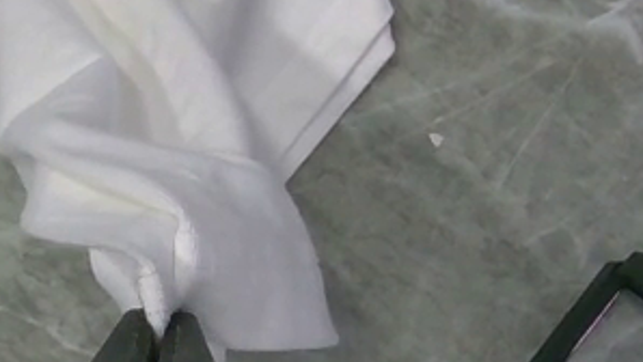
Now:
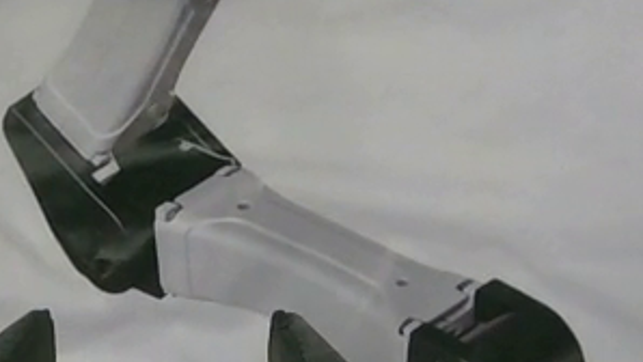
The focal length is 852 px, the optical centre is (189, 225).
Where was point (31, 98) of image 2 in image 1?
out of view
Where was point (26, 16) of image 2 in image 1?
out of view
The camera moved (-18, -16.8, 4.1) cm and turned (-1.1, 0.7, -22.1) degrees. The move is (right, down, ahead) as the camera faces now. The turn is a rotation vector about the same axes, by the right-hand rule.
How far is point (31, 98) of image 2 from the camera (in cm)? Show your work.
In image 1: out of view, so can't triangulate
Depth ~ 27.7 cm
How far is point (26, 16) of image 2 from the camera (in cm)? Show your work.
In image 1: out of view, so can't triangulate
Depth ~ 27.5 cm
